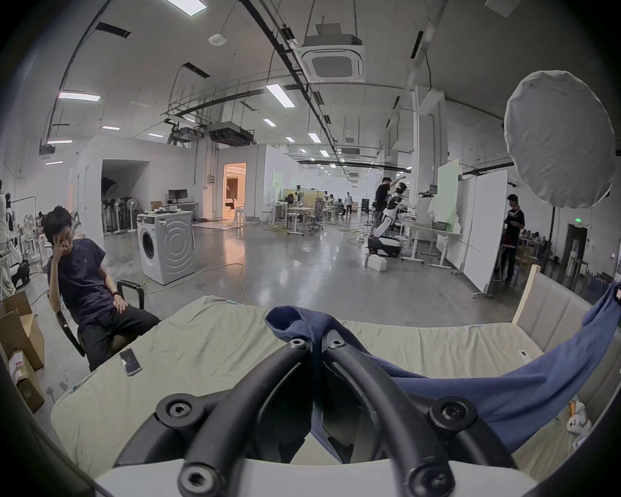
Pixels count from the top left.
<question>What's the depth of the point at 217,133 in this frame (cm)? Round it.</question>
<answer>540cm.</answer>
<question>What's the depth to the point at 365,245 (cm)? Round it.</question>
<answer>418cm.</answer>
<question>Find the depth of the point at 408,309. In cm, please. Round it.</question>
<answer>190cm.</answer>
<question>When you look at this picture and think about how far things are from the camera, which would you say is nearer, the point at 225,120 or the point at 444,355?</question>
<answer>The point at 444,355.</answer>
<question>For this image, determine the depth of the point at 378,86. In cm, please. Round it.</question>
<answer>438cm.</answer>
